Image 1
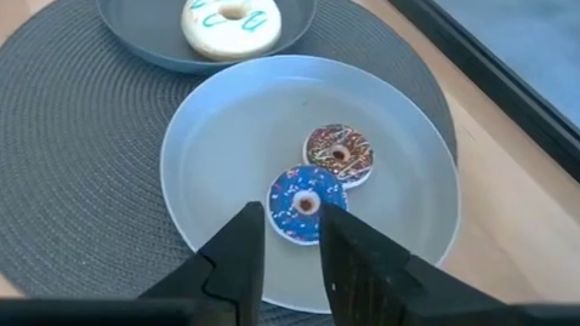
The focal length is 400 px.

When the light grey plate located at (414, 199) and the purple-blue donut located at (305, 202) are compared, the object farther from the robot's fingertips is the light grey plate.
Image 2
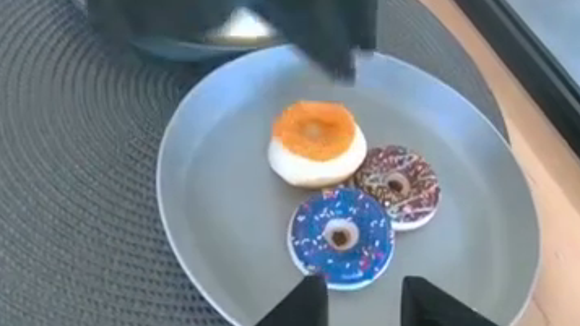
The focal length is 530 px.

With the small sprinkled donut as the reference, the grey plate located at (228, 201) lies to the left in the picture.
